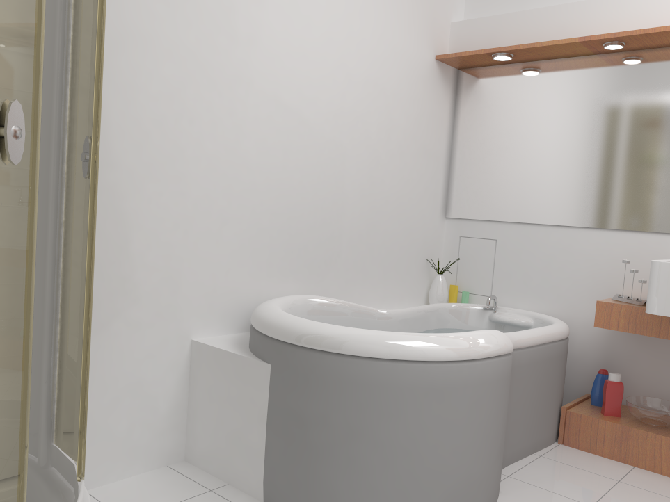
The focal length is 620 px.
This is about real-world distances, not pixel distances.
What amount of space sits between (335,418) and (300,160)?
49.0 inches

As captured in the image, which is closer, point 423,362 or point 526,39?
point 423,362

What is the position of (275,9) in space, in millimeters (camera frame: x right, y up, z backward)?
(-246, 1004, -2568)

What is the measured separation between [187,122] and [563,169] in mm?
2029

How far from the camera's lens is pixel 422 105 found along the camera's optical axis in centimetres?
346

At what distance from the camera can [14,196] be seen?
1065mm

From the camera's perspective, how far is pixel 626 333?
3101 mm

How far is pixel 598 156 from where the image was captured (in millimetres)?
3181

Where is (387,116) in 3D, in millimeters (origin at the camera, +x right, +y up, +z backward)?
(275, 701, -3222)

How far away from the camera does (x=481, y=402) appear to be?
2.06 m

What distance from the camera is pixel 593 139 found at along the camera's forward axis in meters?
3.20

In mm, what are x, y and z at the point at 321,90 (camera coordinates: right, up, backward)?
(-64, 732, -2822)

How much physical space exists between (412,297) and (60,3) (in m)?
2.44

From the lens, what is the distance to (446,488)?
6.57ft

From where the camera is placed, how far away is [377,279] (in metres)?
3.29

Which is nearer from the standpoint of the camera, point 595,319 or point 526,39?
point 595,319

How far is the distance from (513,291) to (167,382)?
202 cm

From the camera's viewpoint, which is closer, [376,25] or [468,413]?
[468,413]

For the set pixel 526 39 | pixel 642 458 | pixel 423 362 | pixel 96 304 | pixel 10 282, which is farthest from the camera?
pixel 526 39

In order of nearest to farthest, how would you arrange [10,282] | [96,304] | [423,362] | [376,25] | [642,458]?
[10,282]
[423,362]
[96,304]
[642,458]
[376,25]

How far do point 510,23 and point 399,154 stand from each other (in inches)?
36.5

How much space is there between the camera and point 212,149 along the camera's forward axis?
2391 mm

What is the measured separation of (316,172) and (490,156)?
1227 millimetres
